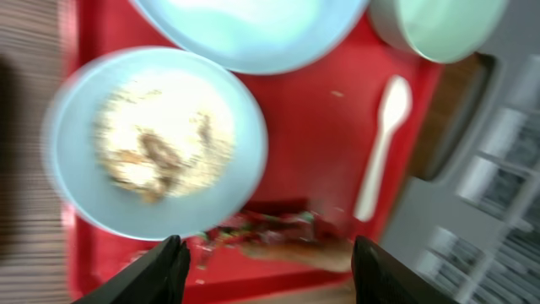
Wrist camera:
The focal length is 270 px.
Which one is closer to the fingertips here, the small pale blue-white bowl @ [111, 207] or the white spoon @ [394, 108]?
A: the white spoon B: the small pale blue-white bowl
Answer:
B: the small pale blue-white bowl
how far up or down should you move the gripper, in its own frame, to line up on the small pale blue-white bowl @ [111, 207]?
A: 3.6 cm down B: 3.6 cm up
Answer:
A: 3.6 cm down
